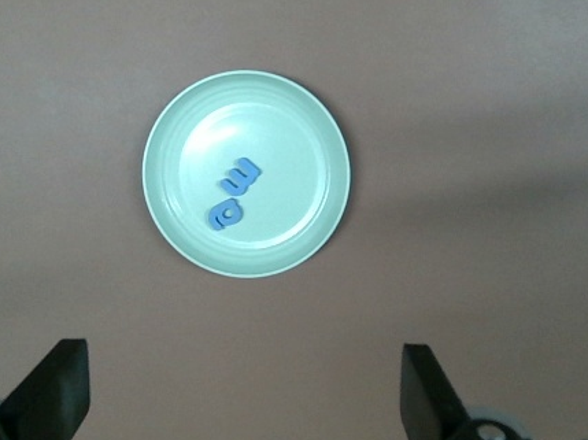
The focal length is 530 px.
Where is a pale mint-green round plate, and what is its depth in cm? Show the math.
Pixel: (246, 176)
Opposite edges: (143, 174), (350, 174)
Size in pixels = 350 − 143 = 207 px
Real size ≈ 19.9 cm
Depth = focal length × real size / size in pixels = 530 × 19.9 / 207 = 51.0 cm
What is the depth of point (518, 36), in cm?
50.8
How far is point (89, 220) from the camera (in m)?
0.547
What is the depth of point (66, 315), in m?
0.559
